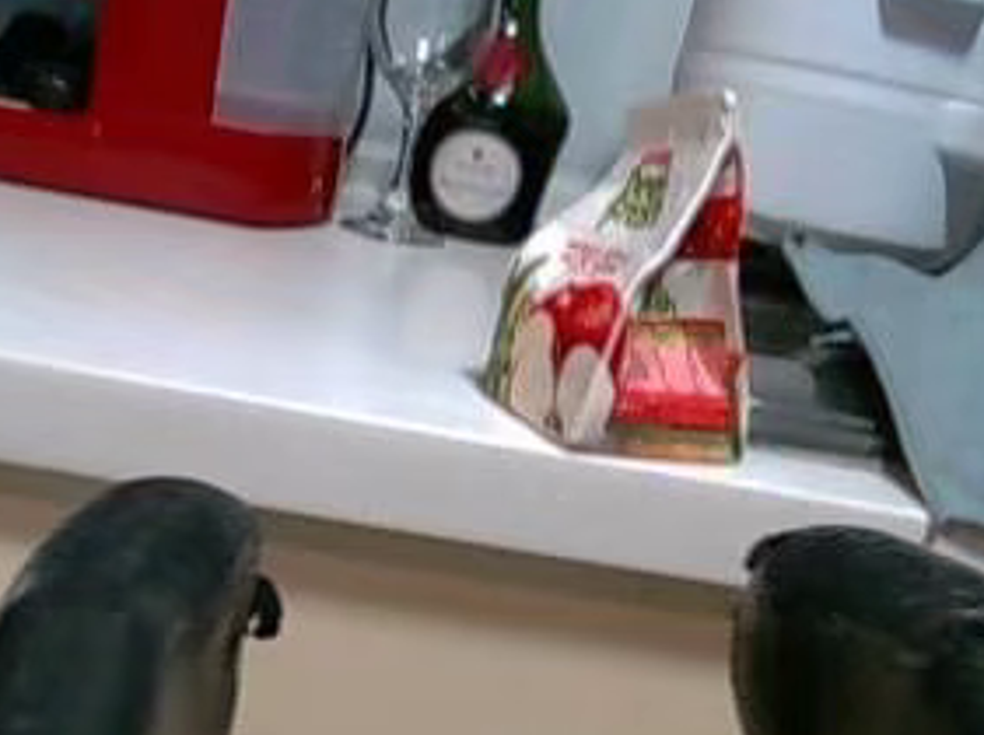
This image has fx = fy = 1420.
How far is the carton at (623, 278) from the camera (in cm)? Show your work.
Actual span ≈ 7.6 cm
Opposite edges: (509, 278), (737, 278)
Apparent span = 737 - 509 = 228 px
Distance = focal length · actual span / apparent span = 1420 · 7.6 / 228 = 47.3 cm
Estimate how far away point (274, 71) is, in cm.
76.3
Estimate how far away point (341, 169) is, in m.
0.859
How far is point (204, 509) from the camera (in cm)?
9.1
